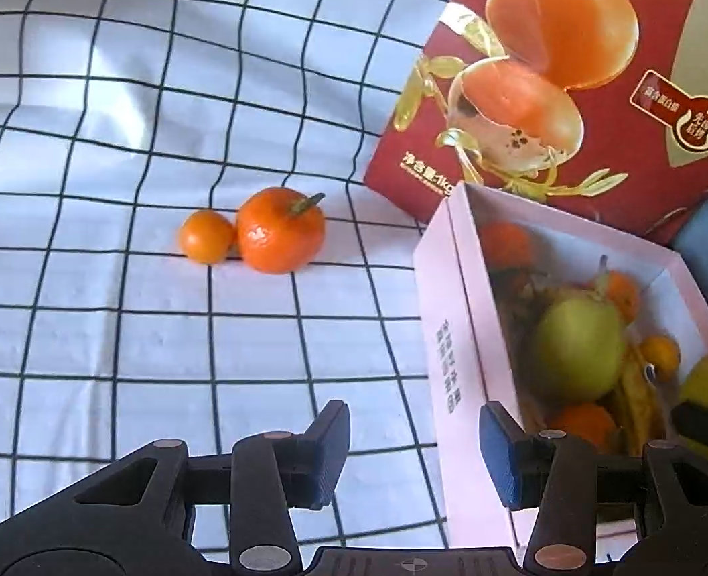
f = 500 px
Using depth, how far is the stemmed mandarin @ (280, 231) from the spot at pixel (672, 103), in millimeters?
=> 244 mm
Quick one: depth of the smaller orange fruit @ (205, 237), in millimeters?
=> 253 mm
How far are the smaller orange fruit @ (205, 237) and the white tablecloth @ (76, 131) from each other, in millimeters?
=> 100 mm
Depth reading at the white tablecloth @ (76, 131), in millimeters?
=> 240 mm
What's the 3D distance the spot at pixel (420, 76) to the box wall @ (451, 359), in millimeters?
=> 171 mm
